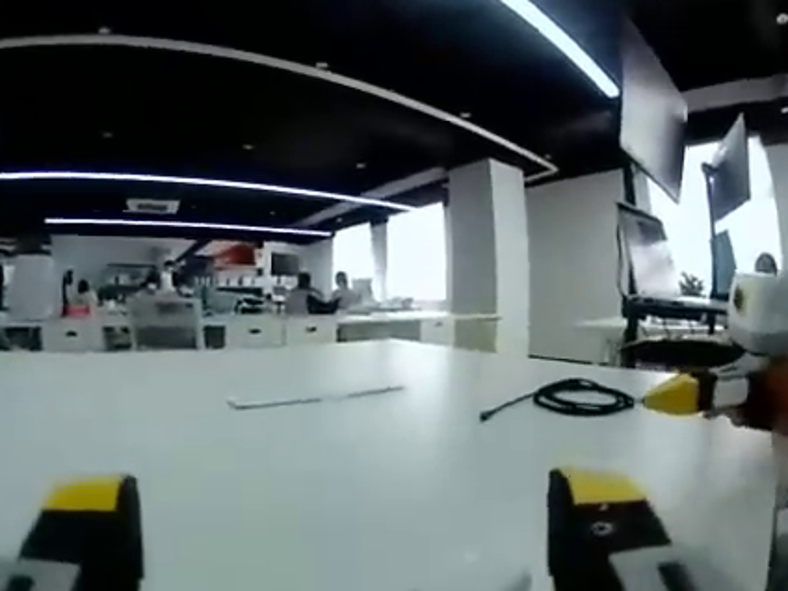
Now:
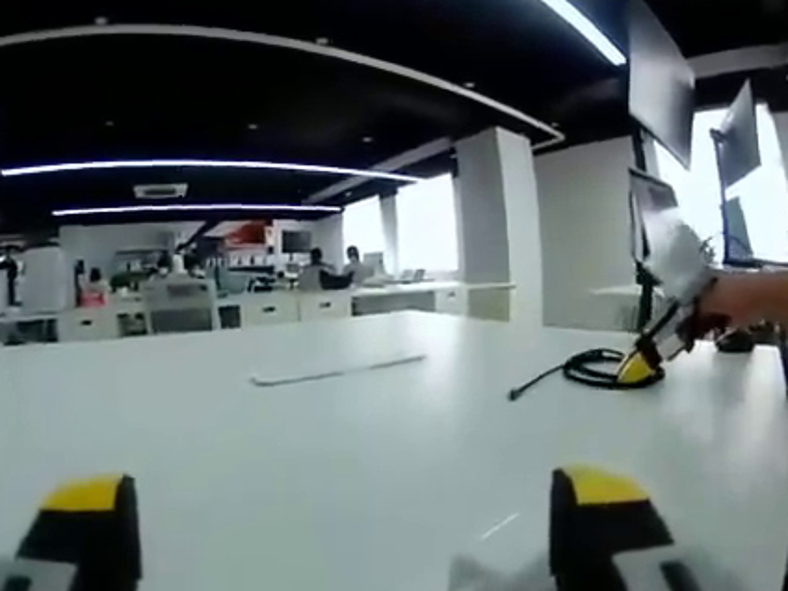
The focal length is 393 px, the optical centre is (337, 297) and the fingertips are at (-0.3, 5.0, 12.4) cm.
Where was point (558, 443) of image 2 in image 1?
[531, 470]
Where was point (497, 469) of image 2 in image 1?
[465, 500]
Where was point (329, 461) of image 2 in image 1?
[300, 488]
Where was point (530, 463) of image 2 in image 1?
[499, 495]
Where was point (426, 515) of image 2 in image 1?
[390, 547]
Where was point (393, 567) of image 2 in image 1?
out of view
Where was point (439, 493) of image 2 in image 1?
[406, 524]
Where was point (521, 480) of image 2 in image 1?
[489, 512]
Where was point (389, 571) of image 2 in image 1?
out of view
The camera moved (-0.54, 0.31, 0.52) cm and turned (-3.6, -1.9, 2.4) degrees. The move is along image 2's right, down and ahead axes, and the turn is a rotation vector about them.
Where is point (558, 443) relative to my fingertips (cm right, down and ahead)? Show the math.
In image 1: (531, 470)
Lens distortion: too large to triangulate
Depth by eye ≈ 28.2 cm
Right of the camera ≈ 19.0 cm
Down from the camera ≈ 12.5 cm
From the fingertips = (right, down, depth) − fingertips = (19.0, 12.5, 28.2) − (-0.3, 5.0, 12.4) = (19.3, 7.5, 15.8) cm
Between the fingers? no
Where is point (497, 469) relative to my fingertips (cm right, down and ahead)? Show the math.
In image 1: (465, 500)
Lens distortion: too large to triangulate
Depth by eye ≈ 26.0 cm
Right of the camera ≈ 12.1 cm
Down from the camera ≈ 13.0 cm
From the fingertips = (right, down, depth) − fingertips = (12.1, 13.0, 26.0) − (-0.3, 5.0, 12.4) = (12.4, 8.0, 13.6) cm
Between the fingers? no
